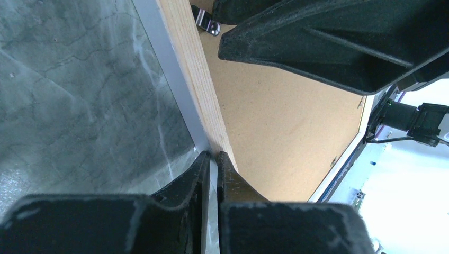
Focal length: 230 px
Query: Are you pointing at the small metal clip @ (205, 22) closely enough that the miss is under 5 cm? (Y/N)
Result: N
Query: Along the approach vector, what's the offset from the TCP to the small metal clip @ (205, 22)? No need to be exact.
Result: About 3 cm.
